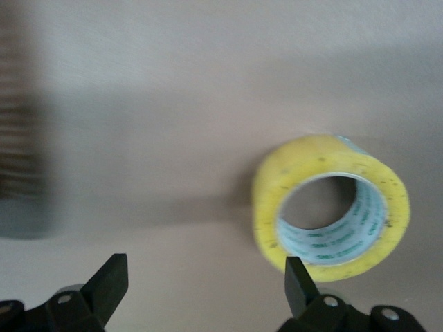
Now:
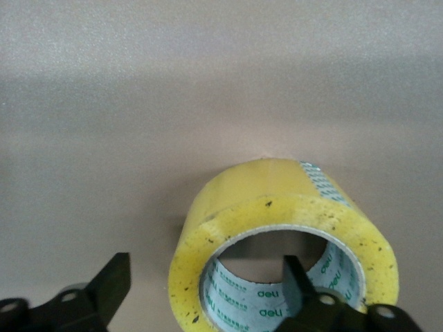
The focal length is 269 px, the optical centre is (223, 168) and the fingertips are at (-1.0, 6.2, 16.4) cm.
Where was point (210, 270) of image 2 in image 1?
[282, 211]
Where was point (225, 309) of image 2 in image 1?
[290, 241]
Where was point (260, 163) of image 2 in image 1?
[307, 137]
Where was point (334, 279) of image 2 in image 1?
[364, 216]
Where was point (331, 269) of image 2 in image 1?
[362, 210]
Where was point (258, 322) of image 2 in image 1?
[312, 250]
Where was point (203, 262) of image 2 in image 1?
[280, 203]
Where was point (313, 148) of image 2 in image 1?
[343, 124]
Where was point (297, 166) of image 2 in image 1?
[334, 137]
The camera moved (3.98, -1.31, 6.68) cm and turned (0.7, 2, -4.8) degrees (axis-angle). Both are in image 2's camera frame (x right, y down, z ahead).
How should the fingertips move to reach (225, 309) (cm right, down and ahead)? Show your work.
In image 1: (290, 241)
Lens distortion: small
With the camera's turn undone = (290, 241) rotated by (-0.7, -2, 4.8) degrees = (274, 249)
Parallax in y = 249 - 309 = -60 px
Pixels from centre = 249 - 168 = 81 px
Depth = (focal length * move down - pixels from centre * move ahead) / parallax = (269 * (-1.31) - 81 * 6.68) / (-60) = (-352.39 - 541.08) / (-60) = -893.47 / (-60) = 14.9 cm
Right of the camera = (x - centre x) * depth / focal length = (225 - 223) * 14.9 / 269 = 0.1 cm
Down from the camera = (y - centre y) * depth / focal length = (309 - 168) * 14.9 / 269 = 7.8 cm
From the fingertips = (right, down, depth) - fingertips = (0.1, 7.8, 14.9) - (-1.0, 6.2, 16.4) = (1.1, 1.6, -1.5) cm
Between the fingers? maybe
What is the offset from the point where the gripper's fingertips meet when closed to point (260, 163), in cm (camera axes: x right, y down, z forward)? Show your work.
In image 1: (307, 137)
Lens distortion: small
With the camera's turn undone = (307, 137) rotated by (-0.7, -2, 4.8) degrees = (299, 147)
Parallax in x = 299 - 260 = 39 px
Pixels from centre = 299 - 223 = 76 px
Depth = (focal length * move right - pixels from centre * move ahead) / parallax = (269 * 3.98 - 76 * 6.68) / 39 = (1070.62 - 507.68) / 39 = 562.94 / 39 = 14.4 cm
Right of the camera = (x - centre x) * depth / focal length = (260 - 223) * 14.4 / 269 = 2.0 cm
Down from the camera = (y - centre y) * depth / focal length = (163 - 168) * 14.4 / 269 = -0.3 cm
From the fingertips = (right, down, depth) - fingertips = (2.0, -0.3, 14.4) - (-1.0, 6.2, 16.4) = (3.0, -6.5, -2.0) cm
Between the fingers? no
